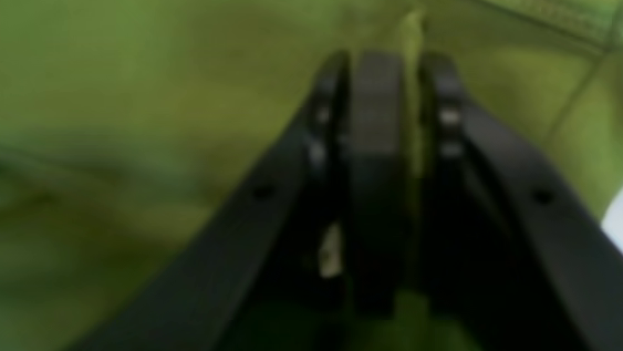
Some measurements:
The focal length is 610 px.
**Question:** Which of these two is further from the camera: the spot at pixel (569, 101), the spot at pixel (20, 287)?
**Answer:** the spot at pixel (20, 287)

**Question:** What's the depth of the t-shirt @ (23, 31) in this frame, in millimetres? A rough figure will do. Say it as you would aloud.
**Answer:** one hundred forty-six millimetres

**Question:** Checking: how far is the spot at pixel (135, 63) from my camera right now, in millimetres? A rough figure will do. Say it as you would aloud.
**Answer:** one hundred forty-one millimetres

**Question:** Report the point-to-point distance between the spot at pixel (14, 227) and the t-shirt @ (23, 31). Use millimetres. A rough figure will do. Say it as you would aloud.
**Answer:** forty-five millimetres

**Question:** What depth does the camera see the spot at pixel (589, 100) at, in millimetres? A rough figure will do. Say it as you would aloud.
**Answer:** one hundred twenty millimetres

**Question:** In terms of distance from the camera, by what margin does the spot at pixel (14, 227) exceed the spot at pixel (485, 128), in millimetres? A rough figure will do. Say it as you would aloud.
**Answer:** sixty-one millimetres

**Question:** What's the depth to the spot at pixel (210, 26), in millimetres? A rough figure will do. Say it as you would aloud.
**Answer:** one hundred thirty-seven millimetres

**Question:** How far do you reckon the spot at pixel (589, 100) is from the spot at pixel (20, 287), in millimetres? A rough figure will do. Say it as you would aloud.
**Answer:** one hundred thirty-six millimetres

